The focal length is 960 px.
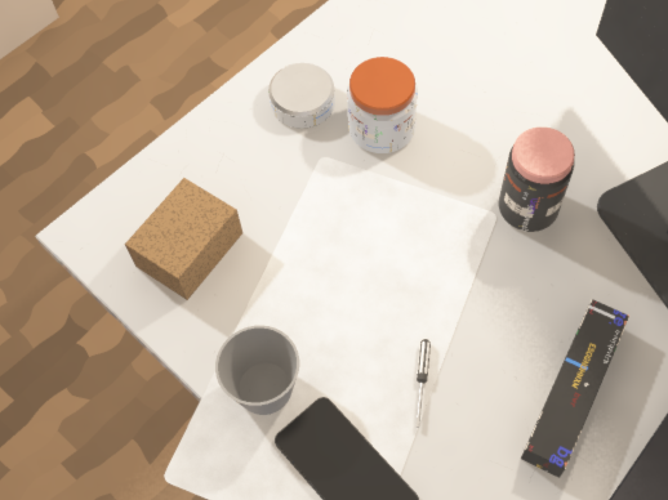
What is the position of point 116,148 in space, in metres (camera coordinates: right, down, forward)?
(-0.443, -0.207, 1.969)

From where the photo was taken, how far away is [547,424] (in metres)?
1.013

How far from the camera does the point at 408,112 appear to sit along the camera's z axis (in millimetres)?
1153

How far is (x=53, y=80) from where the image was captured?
6.738 feet

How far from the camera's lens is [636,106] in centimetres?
123.7

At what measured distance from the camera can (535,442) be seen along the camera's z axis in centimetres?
100.4

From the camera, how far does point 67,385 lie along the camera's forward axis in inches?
68.63

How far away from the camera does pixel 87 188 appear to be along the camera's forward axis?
192.9cm

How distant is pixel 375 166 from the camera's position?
1.210 m

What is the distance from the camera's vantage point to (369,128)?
116.7 cm

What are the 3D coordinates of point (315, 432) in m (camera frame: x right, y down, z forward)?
(-0.020, 0.198, 1.049)
